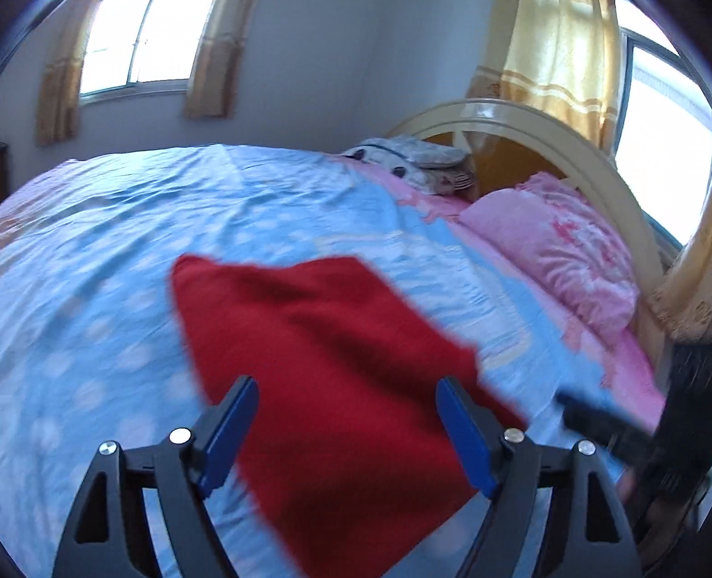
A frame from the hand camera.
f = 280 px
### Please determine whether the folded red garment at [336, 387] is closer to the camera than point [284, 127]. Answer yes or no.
yes

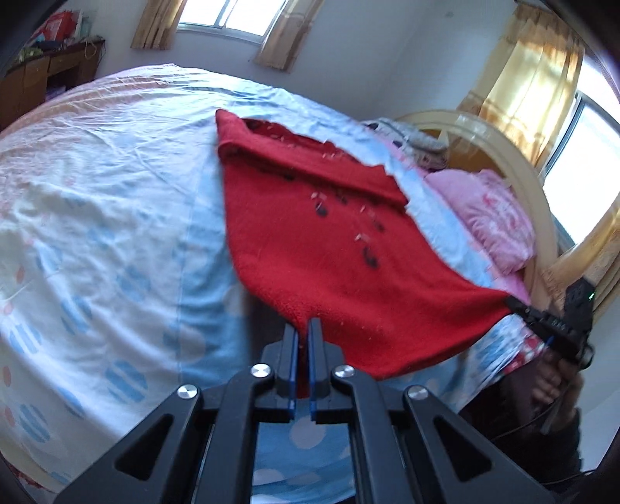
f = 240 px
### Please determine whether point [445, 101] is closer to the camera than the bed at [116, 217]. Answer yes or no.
no

